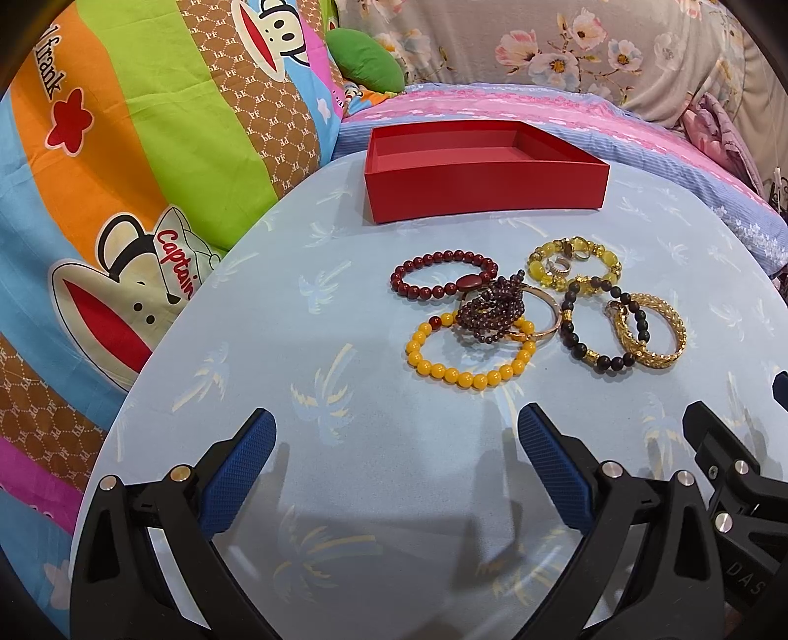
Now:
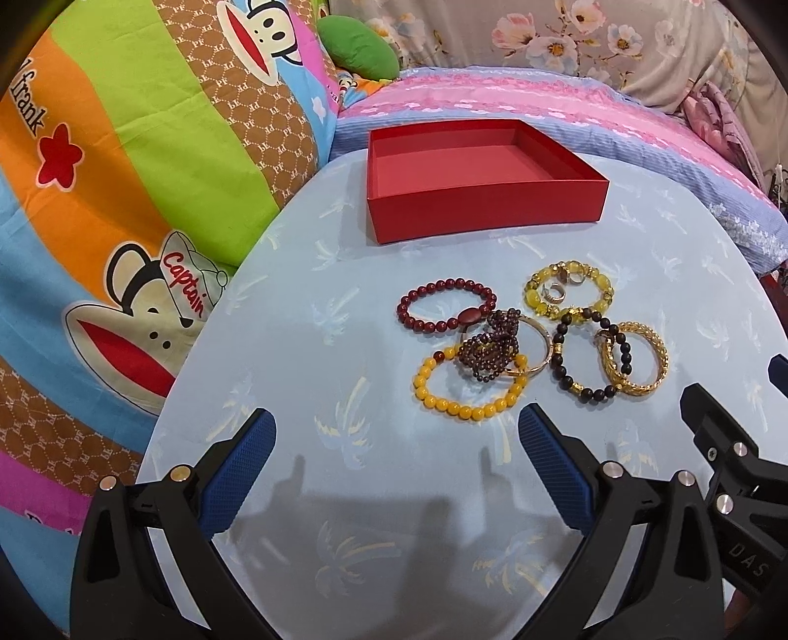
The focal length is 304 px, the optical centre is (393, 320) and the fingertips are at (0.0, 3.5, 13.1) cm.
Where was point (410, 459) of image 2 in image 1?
[396, 433]
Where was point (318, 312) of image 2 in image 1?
[307, 283]
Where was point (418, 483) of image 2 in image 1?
[404, 462]
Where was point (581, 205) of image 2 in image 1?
[582, 191]
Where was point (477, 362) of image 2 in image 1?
[478, 324]
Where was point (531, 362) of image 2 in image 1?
[539, 328]
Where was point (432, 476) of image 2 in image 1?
[422, 453]
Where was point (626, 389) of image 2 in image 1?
[645, 360]
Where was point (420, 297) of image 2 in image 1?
[415, 268]
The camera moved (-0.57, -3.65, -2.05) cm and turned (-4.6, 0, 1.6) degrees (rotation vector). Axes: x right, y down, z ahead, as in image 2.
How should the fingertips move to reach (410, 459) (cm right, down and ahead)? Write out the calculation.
Match in image 1: (396, 433)
Lens distortion: too large to triangulate
Depth ~ 15.7 cm
Right of the camera ~ 0.9 cm
Down from the camera ~ 7.8 cm
From the fingertips = (right, down, depth) - fingertips = (0.9, 7.8, 15.7) - (0.0, 3.5, 13.1) = (0.9, 4.3, 2.6) cm
If I closed now, would that point be between the fingertips? no
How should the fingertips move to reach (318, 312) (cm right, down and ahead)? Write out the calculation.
Match in image 1: (307, 283)
Lens distortion: small
Corrected for the turn = (307, 283) rotated by (4.6, 0, -1.6) degrees = (305, 260)
Parallax in y = 260 - 312 = -52 px
Pixels from centre = 260 - 320 = -60 px
Depth = (focal length * move down - pixels from centre * move ahead) / parallax = (304 * (-3.65) - (-60) * (-2.05)) / (-52) = (-1109.6 - 123) / (-52) = -1232.6 / (-52) = 23.7 cm
Right of the camera ~ -6.0 cm
Down from the camera ~ -0.6 cm
From the fingertips = (right, down, depth) - fingertips = (-6.0, -0.6, 23.7) - (0.0, 3.5, 13.1) = (-6.0, -4.1, 10.6) cm
If I closed now, would that point be between the fingertips? no
